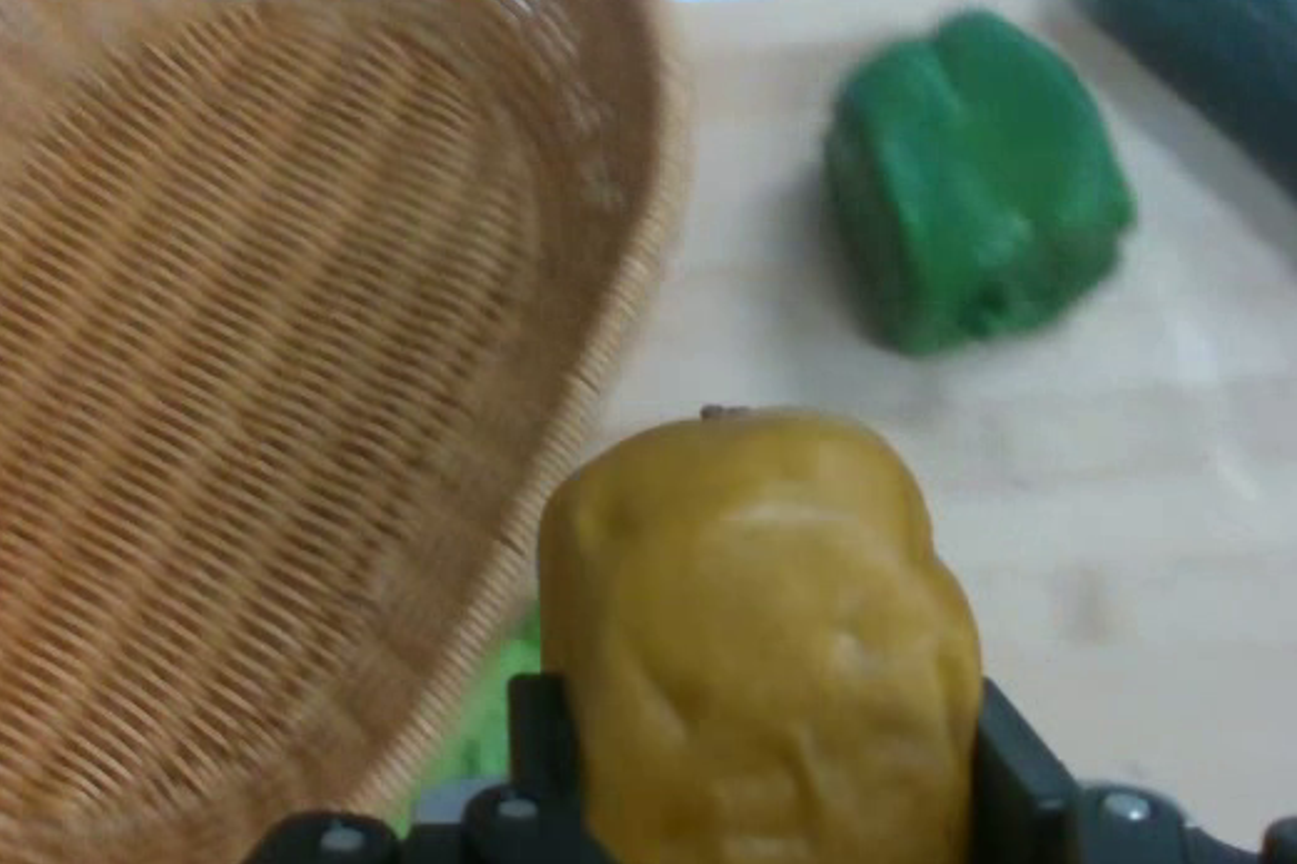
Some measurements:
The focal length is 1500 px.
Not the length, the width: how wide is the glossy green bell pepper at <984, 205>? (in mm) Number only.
72
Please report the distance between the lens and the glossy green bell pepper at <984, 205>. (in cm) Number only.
38.5
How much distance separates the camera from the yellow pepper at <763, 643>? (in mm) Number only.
154
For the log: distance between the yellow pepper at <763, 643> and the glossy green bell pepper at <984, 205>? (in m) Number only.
0.265
